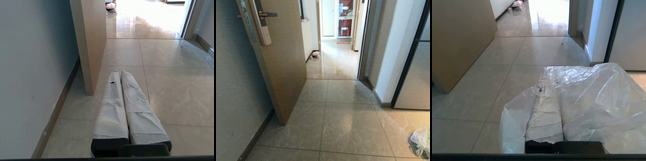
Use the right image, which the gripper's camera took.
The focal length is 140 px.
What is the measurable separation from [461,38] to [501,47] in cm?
45.8

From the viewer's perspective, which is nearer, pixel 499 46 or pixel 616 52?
pixel 616 52

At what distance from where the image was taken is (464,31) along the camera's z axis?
128.9 cm

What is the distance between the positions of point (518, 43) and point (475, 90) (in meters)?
0.794

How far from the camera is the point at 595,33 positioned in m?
1.060

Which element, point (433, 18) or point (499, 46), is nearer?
point (433, 18)

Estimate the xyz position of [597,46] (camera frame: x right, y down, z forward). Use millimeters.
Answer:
(447, -261, 1087)

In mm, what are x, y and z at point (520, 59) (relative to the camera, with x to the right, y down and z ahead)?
(-178, -205, 1414)

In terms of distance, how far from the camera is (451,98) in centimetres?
108.3

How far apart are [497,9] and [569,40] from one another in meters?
1.454

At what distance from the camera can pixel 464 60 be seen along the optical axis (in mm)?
1292

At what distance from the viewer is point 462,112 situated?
0.973 m

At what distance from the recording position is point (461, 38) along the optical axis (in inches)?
49.00

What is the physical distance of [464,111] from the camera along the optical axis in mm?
978

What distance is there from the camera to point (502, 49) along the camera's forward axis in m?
1.598

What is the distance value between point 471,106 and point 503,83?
10.96 inches

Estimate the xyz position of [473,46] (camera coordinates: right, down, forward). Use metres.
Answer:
(-0.636, -0.328, 1.408)

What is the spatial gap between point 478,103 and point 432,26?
1.934ft

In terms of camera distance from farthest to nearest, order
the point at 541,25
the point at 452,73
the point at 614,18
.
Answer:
the point at 541,25, the point at 452,73, the point at 614,18

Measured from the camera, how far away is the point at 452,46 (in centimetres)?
115.4

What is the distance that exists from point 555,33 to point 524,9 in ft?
4.288

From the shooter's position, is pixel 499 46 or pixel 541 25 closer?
pixel 499 46

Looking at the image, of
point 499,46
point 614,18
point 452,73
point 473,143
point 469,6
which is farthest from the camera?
point 499,46
